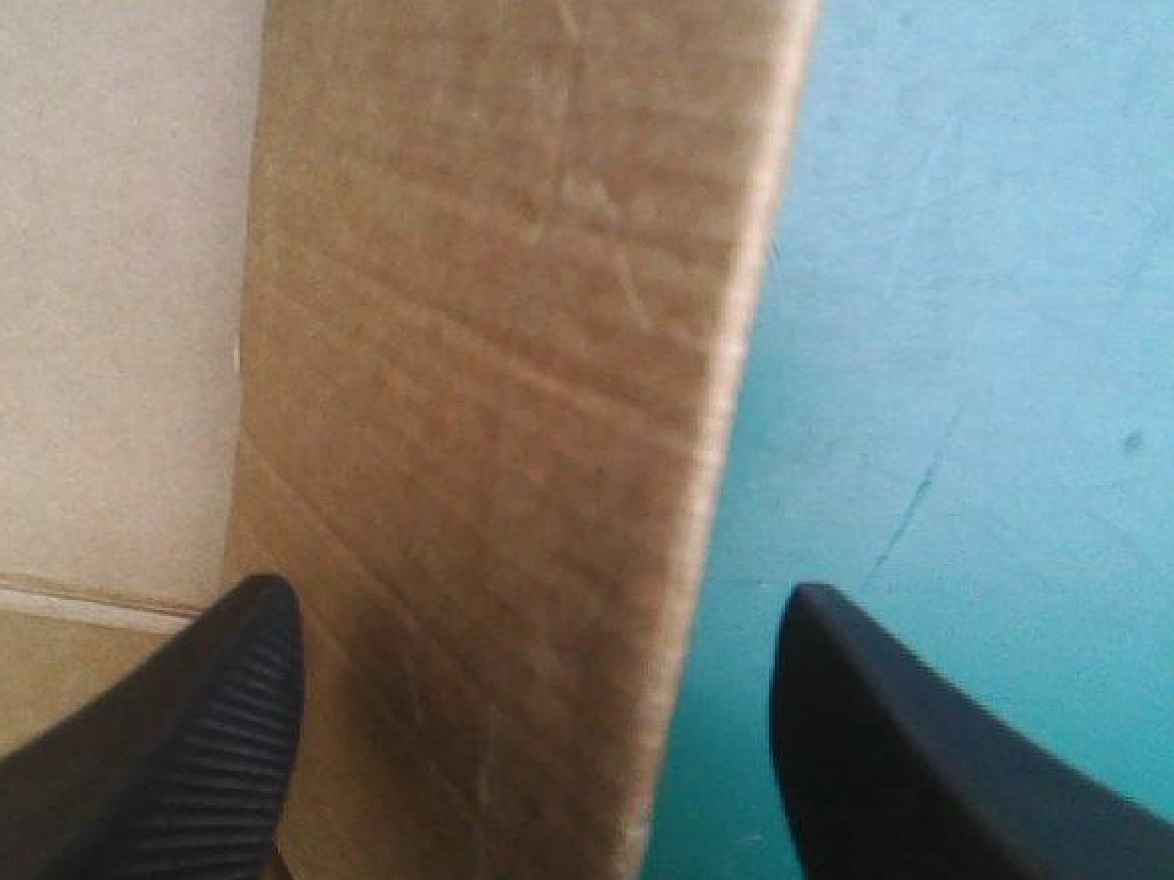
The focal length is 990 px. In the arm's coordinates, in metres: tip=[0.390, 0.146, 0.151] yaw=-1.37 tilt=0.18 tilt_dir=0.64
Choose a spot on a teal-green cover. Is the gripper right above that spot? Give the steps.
Teal-green cover: at (973, 315)
Going straight down, the gripper lands at: (560, 489)
Error right in the image ≈ 0.072 m
Error up in the image ≈ 0.035 m
Image right, in the arm's axes = (cos(yaw), sin(yaw)) = (cos(-1.37), sin(-1.37)) = (0.199, -0.980)
Image up, in the arm's axes = (-sin(yaw), cos(yaw)) = (0.980, 0.199)
Move = error right × image right + error up × image up = 0.072 × (0.199, -0.980) + 0.035 × (0.980, 0.199) = (0.049, -0.064) m
Goal = tip + move = (0.390, 0.146) + (0.049, -0.064) = (0.439, 0.082) m
Length of the move = √(0.049² + (-0.064)²) = 0.081 m
Lined up (within 0.02 m)? 0.081 ≥ 0.02, so no
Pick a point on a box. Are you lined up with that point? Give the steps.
Box: at (512, 315)
Going straight down, the gripper lands at: (560, 489)
Error right in the image ≈ -0.004 m
Error up in the image ≈ 0.043 m
Image right, in the arm's axes = (cos(yaw), sin(yaw)) = (cos(-1.37), sin(-1.37)) = (0.199, -0.980)
Image up, in the arm's axes = (-sin(yaw), cos(yaw)) = (0.980, 0.199)
Move = error right × image right + error up × image up = -0.004 × (0.199, -0.980) + 0.043 × (0.980, 0.199) = (0.041, 0.012) m
Goal = tip + move = (0.390, 0.146) + (0.041, 0.012) = (0.431, 0.158) m
Length of the move = √(0.041² + 0.012²) = 0.043 m
Lined up (within 0.02 m)? 0.043 ≥ 0.02, so no
